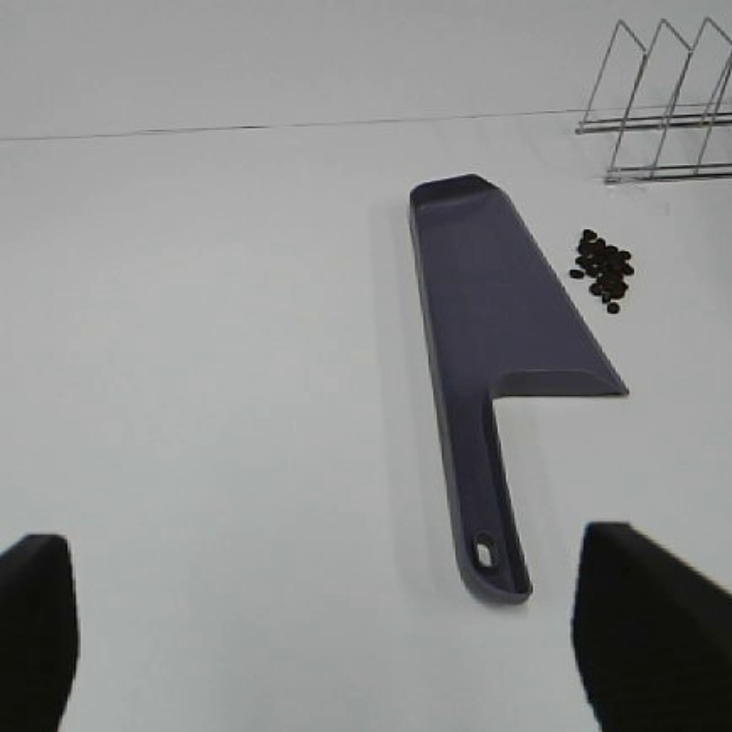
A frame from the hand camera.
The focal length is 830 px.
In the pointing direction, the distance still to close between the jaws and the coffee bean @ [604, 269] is 14 inches.
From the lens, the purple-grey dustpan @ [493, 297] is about 18 inches away.
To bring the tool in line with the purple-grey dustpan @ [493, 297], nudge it right.
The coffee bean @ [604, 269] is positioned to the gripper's right.
